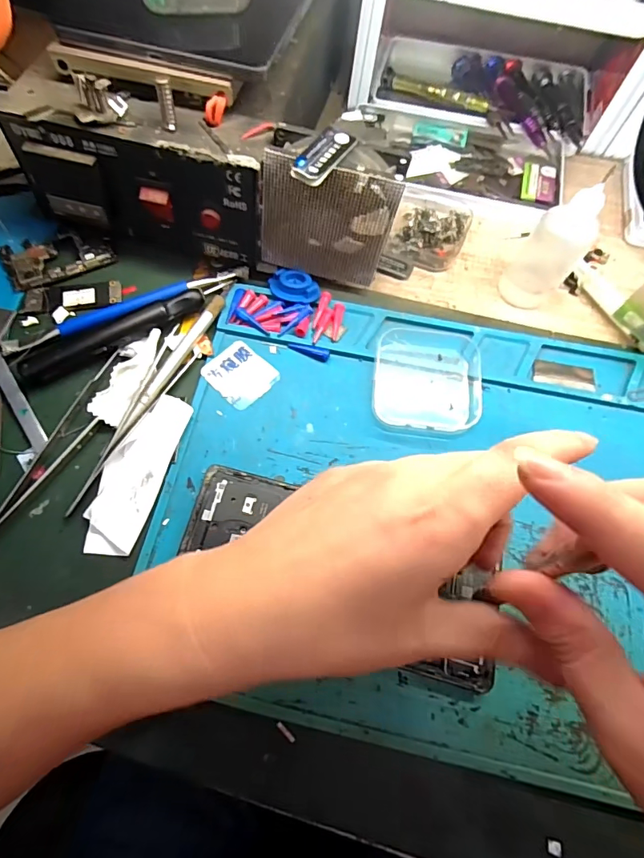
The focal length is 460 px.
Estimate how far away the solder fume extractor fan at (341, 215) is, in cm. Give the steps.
Edge pixels: (261, 168), (396, 215)
Real size: about 9.0 cm
Size in the image = sqrt((396 - 261)^2 + (215 - 168)^2) = 143 px
Depth = focal length * real size / size in the image = 460 * 9.0 / 143 = 29.0 cm
